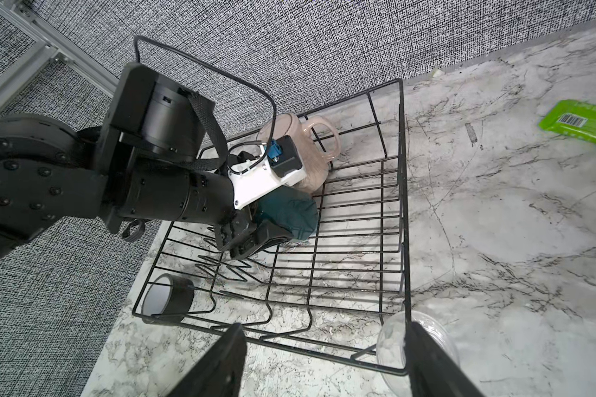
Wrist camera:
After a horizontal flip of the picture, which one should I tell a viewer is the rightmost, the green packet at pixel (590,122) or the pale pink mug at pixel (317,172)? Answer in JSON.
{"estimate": "the pale pink mug"}
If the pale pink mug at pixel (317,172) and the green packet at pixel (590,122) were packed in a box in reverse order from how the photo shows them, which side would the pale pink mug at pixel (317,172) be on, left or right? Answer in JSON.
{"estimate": "right"}
